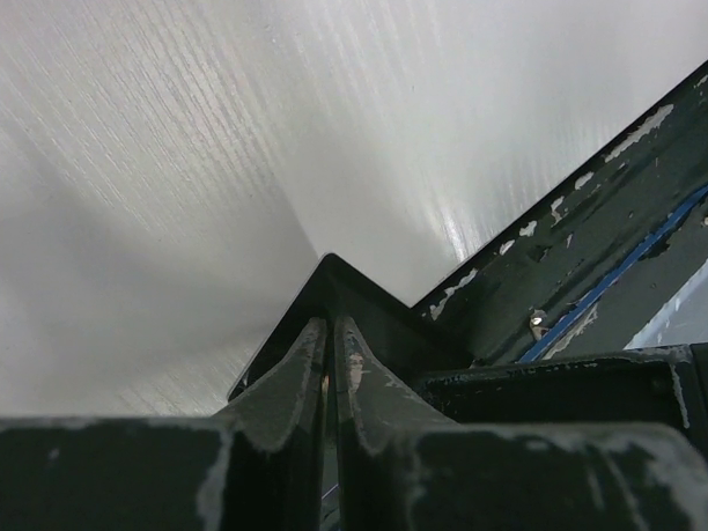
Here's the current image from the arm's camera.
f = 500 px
the spot at pixel (582, 20)/the spot at pixel (361, 107) closer to camera: spot at pixel (361, 107)
spatial distance the spot at pixel (656, 104) to the spot at pixel (612, 274) (m): 0.076
which farther the spot at pixel (334, 6) or the spot at pixel (314, 248): spot at pixel (314, 248)
closer to viewer the spot at pixel (198, 470) vs the spot at pixel (656, 104): spot at pixel (198, 470)
measured depth of the spot at pixel (612, 274) (m): 0.236
direct distance the spot at pixel (361, 107)–the spot at pixel (198, 470) (m): 0.119
